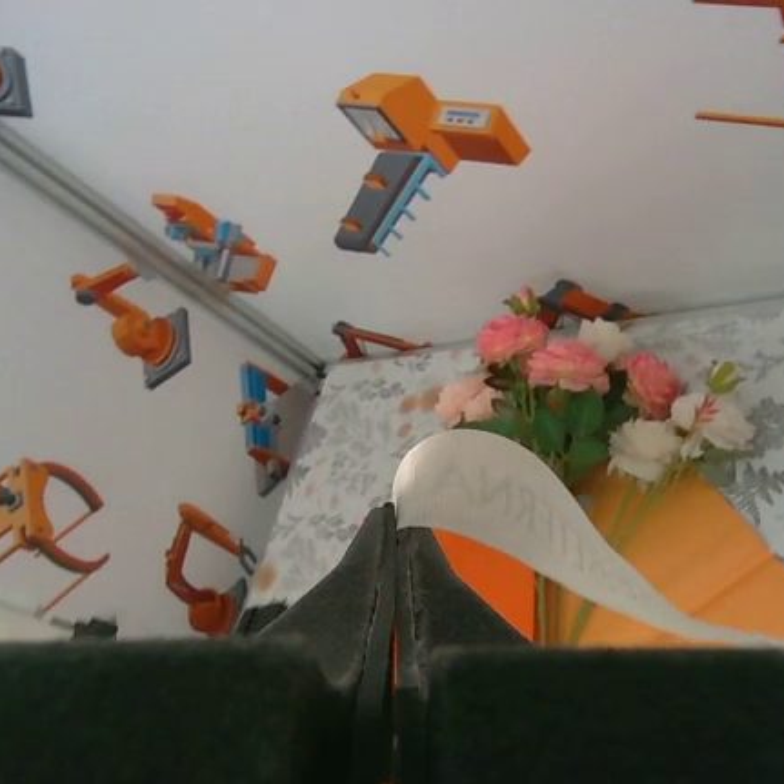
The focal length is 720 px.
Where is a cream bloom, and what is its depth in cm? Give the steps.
Position in the image: (644, 446)
Edges: (614, 435), (674, 460)
Apparent size = sqrt((674 - 614)^2 + (460 - 435)^2) = 65 px
Actual size: about 5.7 cm
Distance from the camera = focal length * actual size / apparent size = 720 * 5.7 / 65 = 63.1 cm
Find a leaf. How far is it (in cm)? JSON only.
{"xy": [582, 410], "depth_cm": 65.0}
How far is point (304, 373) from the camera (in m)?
1.134
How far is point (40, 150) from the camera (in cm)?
82.5
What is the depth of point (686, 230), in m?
0.663
